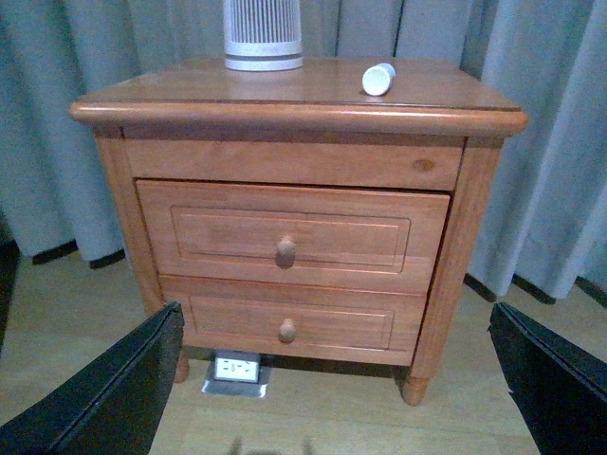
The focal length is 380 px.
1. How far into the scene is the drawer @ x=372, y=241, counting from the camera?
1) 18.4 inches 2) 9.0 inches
1
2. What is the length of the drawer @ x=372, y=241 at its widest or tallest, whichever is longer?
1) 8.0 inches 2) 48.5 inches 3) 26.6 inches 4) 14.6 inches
4
